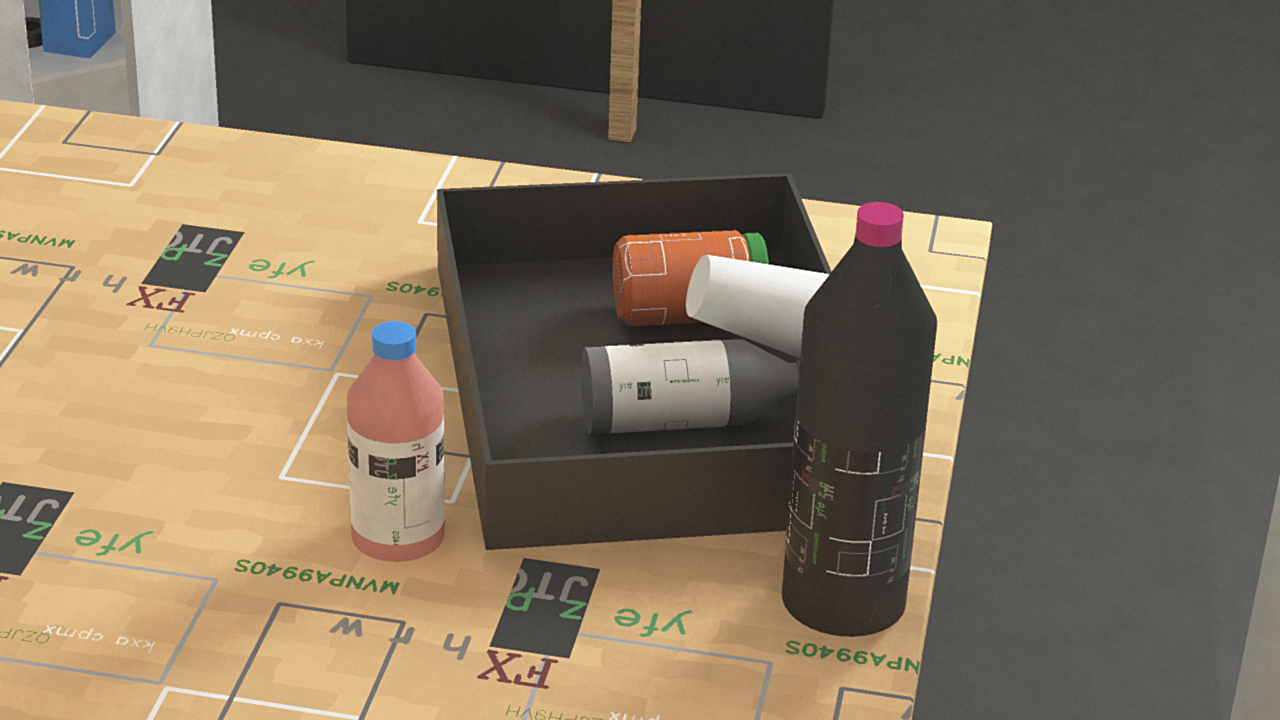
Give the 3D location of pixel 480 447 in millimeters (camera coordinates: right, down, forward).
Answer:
(-114, 63, 1867)

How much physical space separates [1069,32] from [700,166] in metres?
0.773

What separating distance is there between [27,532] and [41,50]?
1745 millimetres

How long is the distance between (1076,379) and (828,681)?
63.92 inches

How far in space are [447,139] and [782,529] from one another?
1.989 metres

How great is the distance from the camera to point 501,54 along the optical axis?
12.924 feet

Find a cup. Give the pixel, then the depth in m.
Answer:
[753, 300], 1.980 m

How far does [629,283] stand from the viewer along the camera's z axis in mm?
2083

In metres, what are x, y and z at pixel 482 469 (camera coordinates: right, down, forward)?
(-0.112, 0.078, 1.860)

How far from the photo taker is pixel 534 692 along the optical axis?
5.716 ft

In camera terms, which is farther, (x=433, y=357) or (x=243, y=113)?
(x=243, y=113)

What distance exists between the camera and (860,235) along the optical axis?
5.484ft

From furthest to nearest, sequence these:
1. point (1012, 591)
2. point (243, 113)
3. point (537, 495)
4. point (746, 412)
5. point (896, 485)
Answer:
point (243, 113)
point (1012, 591)
point (746, 412)
point (537, 495)
point (896, 485)

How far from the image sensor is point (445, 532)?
74.37 inches

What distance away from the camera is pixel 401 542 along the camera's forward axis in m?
1.849

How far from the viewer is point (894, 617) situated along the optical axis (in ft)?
5.948

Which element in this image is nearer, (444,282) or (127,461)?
(127,461)

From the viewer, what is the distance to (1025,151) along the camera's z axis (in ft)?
12.573
